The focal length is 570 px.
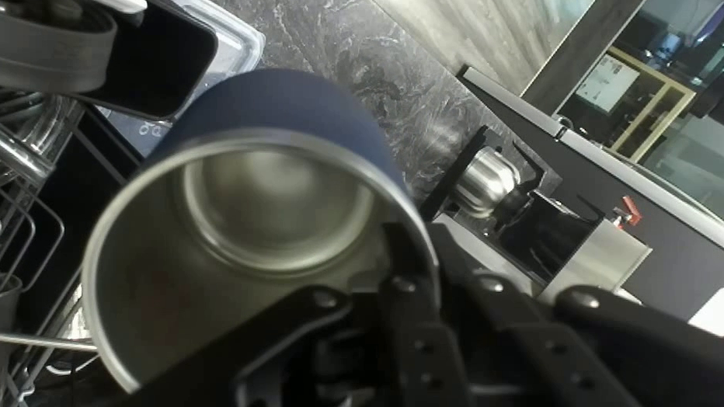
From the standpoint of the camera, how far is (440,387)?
89mm

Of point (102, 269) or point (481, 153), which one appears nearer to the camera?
point (102, 269)

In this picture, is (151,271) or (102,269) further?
(151,271)

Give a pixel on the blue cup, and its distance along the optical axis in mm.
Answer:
(285,102), 151 mm

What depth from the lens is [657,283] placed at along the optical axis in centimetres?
320.5

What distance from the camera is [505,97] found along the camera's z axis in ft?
11.137

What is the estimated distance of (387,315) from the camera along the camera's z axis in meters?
0.113

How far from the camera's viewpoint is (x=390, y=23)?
2.554 feet

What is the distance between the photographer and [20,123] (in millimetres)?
346

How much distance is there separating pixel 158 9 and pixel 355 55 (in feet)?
1.614

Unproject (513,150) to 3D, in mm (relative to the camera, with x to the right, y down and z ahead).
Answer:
(384, -137, 1494)

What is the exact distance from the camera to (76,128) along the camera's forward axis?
37.4 cm

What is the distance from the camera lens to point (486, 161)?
4.700 ft

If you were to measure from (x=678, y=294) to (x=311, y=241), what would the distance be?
3.439 m

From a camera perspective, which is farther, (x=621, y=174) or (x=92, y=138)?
(x=621, y=174)

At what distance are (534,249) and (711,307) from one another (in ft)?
8.096

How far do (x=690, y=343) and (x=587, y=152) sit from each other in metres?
3.320

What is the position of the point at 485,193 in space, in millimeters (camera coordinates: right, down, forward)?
(301, -26, 1427)
